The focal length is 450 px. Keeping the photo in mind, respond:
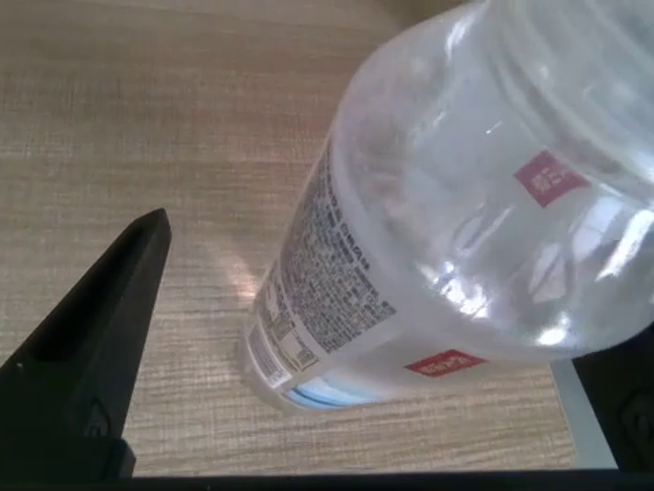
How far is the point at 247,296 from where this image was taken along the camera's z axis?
0.645 feet

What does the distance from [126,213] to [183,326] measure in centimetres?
5.9

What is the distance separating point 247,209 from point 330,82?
0.100 m

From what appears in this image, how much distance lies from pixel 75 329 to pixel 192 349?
10.7 cm

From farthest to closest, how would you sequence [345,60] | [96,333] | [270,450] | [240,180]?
[345,60] → [240,180] → [270,450] → [96,333]

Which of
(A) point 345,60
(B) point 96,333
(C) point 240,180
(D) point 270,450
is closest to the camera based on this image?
(B) point 96,333

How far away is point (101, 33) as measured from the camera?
230 mm

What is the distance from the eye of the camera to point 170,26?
0.245 metres

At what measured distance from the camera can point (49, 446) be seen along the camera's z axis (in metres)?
0.059

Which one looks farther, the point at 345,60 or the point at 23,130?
the point at 345,60

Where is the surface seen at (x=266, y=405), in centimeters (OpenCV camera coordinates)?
(-2.5, 6.6, 18.0)

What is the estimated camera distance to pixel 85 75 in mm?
216

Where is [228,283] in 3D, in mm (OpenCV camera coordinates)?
(-45, 17, 196)

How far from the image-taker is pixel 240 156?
0.223m

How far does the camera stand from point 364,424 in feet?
0.622

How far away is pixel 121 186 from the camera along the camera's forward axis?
199mm

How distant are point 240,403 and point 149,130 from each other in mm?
138

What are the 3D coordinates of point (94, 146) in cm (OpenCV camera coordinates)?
(-11.0, -4.7, 20.3)

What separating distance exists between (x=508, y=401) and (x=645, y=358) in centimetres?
14.9

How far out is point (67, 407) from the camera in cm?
6.5

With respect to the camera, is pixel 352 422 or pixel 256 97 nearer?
pixel 352 422

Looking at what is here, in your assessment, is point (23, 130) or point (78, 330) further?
point (23, 130)
